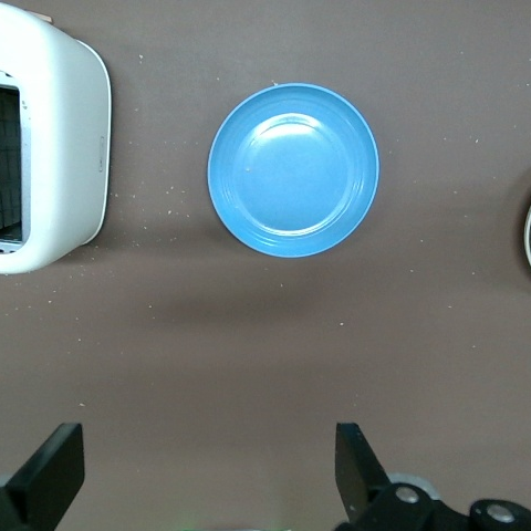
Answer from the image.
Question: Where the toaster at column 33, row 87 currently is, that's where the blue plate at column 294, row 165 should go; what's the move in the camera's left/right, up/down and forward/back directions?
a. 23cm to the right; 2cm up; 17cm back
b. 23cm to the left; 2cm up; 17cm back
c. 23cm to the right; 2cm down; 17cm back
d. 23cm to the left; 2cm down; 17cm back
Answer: b. 23cm to the left; 2cm up; 17cm back

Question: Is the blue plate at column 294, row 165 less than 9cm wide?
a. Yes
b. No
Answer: b. No

